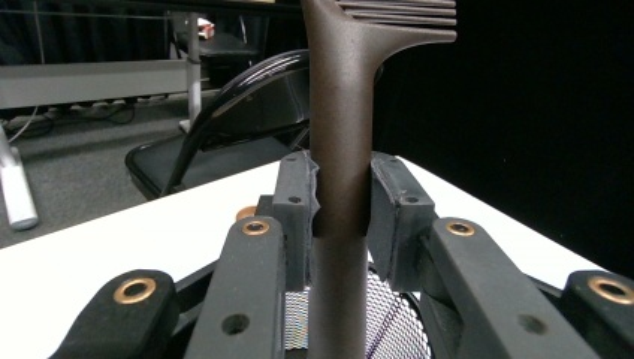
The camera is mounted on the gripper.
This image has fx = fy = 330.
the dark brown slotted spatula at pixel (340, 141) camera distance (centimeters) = 9.6
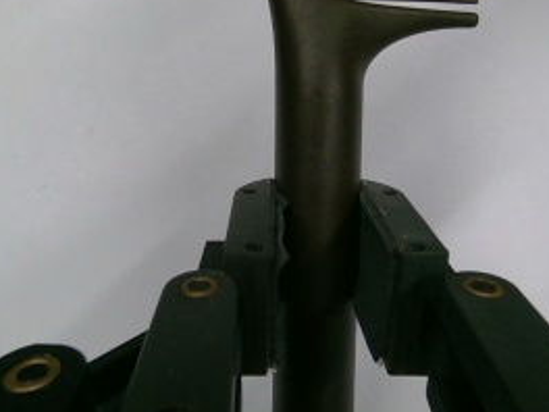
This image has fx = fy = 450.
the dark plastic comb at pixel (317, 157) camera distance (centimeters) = 8.9
